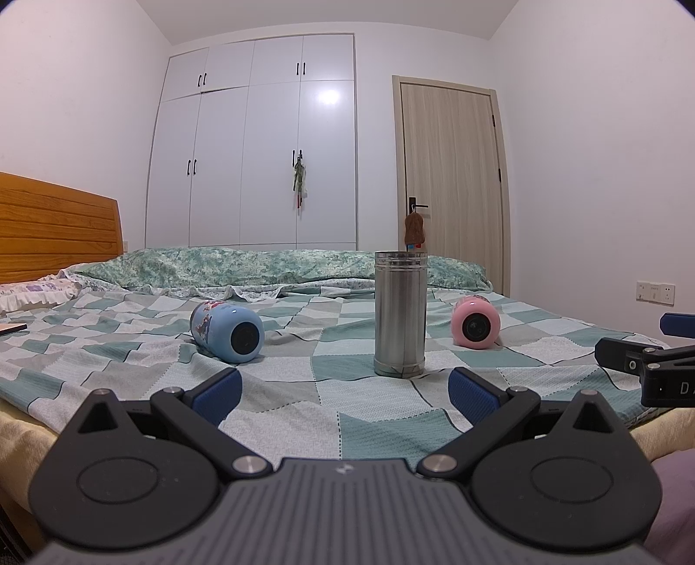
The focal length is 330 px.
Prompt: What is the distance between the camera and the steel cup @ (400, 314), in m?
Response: 0.365 meters

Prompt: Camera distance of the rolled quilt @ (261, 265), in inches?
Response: 48.0 inches

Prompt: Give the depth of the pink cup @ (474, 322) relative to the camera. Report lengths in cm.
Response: 47.4 centimeters

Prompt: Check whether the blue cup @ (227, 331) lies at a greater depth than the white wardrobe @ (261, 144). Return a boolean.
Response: False

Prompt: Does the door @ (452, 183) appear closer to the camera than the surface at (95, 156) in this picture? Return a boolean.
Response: False

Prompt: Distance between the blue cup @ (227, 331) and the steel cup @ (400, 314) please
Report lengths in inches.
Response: 8.9 inches

